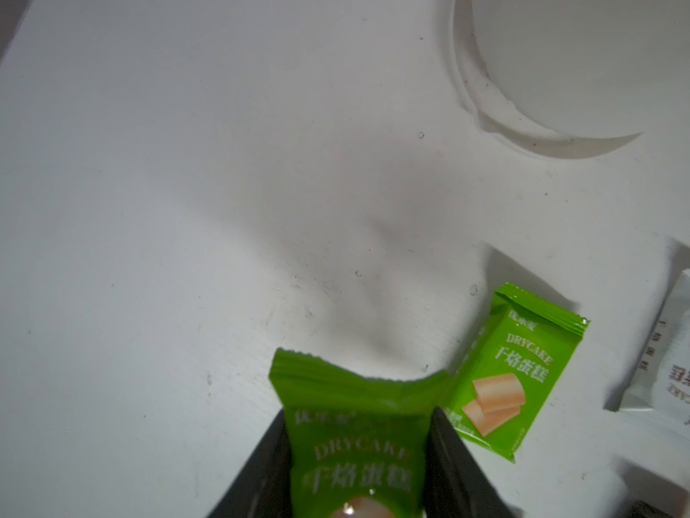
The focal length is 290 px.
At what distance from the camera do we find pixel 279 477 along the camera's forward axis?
2.99 inches

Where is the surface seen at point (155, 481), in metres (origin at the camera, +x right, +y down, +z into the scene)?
(-0.105, 0.117, 0.171)

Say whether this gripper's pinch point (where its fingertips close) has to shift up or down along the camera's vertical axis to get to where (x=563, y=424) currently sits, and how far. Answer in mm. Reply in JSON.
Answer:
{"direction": "down", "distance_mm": 38}

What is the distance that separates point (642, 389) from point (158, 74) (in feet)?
0.97

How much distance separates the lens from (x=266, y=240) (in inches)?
6.27

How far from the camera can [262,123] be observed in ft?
0.51

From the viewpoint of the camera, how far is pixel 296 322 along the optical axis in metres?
0.16

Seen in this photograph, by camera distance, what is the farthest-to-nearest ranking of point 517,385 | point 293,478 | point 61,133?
point 61,133
point 517,385
point 293,478

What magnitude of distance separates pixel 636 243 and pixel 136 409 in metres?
0.29

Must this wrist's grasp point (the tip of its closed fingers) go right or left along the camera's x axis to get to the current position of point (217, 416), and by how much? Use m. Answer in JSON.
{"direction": "left", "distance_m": 0.075}

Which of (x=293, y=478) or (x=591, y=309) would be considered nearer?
(x=293, y=478)

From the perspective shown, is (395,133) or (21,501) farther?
(21,501)

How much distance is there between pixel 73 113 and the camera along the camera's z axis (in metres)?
0.16

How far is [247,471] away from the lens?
0.230 feet

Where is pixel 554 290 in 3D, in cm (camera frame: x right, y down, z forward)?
(11.5, 1.6, 15.1)

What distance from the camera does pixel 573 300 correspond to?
0.15m

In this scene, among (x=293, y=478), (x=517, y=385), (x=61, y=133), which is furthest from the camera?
(x=61, y=133)

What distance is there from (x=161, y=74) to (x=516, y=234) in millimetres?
206

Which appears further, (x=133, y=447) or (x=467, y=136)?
(x=133, y=447)

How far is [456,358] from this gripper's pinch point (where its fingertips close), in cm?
8.3

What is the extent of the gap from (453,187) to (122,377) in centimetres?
20.5

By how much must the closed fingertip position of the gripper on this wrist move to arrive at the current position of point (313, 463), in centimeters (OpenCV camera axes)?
(-1.3, -0.1, -2.2)

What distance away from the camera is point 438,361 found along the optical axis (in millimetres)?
158

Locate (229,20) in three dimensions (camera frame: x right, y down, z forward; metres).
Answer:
(-0.060, -0.118, 0.154)

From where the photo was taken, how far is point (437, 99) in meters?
0.15

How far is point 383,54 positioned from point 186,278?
0.15 m

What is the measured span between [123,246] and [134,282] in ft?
0.06
